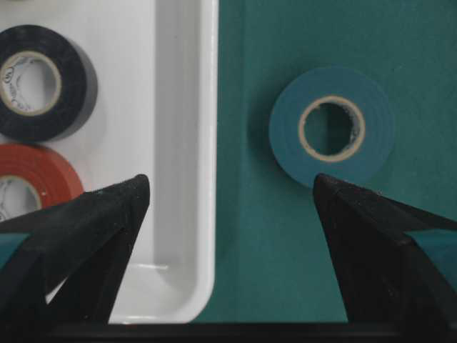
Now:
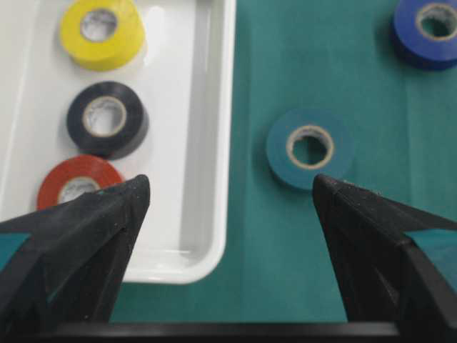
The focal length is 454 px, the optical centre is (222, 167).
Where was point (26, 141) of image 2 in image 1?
out of view
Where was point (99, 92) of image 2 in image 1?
[17, 44]
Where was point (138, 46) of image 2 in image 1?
out of view
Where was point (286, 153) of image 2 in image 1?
[297, 139]
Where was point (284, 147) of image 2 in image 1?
[294, 129]
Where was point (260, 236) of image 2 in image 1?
[259, 244]
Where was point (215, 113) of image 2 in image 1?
[194, 81]
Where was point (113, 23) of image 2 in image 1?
out of view
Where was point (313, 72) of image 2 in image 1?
[338, 0]
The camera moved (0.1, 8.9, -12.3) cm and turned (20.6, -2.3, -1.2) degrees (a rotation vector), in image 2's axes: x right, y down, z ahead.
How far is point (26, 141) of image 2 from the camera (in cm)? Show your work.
Match in image 1: out of view, so can't triangulate
Estimated depth ≈ 41.0 cm
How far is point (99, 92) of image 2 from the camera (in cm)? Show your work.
Match in image 1: (17, 44)
Lens distortion: small
With the camera's turn undone = (17, 44) rotated by (-20.6, 2.3, 1.2) degrees = (46, 207)
Shift in y = 207 - 92 = 115 px
Pixels from centre = 207 - 167 = 40 px
Depth = (focal length * move down - pixels from centre * move ahead) / shift = (454 * 8.9 - 40 * (-12.3)) / 115 = (4040.6 - (-492)) / 115 = 4532.6 / 115 = 39.4 cm
